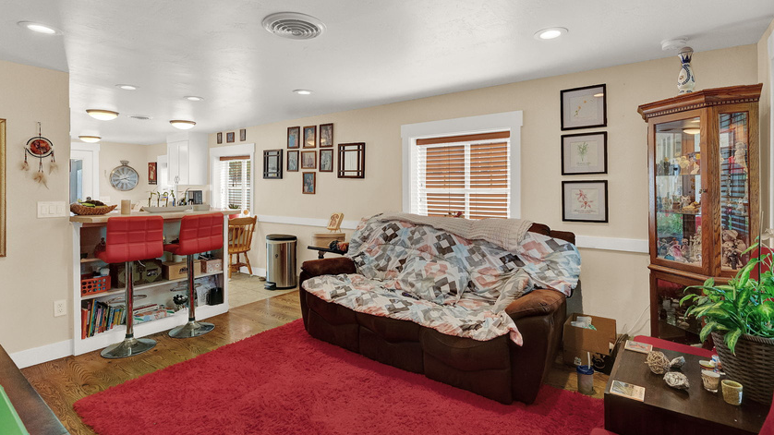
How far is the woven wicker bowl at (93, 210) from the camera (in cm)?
335.5
